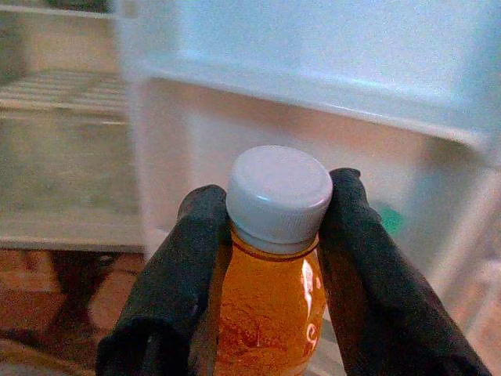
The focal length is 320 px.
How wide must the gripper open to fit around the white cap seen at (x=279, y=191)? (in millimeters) approx. 25 mm
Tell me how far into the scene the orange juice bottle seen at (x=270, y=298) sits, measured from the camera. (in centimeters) approx. 9.6 cm
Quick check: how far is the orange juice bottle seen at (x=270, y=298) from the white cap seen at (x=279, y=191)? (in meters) approx. 0.038 m
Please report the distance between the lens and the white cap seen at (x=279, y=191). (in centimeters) approx. 7.8 cm
